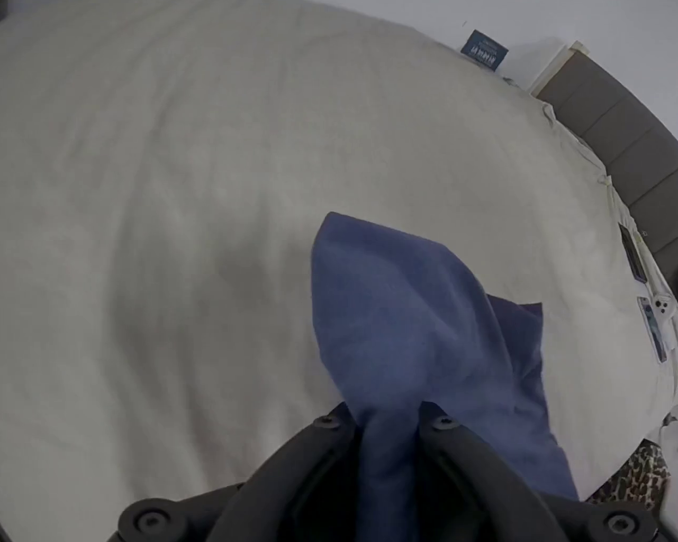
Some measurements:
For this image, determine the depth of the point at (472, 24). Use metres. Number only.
0.749

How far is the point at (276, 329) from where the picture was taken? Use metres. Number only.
0.189

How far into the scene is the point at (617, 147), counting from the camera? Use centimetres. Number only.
57.9

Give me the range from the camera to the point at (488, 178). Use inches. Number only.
14.6

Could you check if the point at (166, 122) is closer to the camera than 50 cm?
yes

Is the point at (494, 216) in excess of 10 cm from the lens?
yes

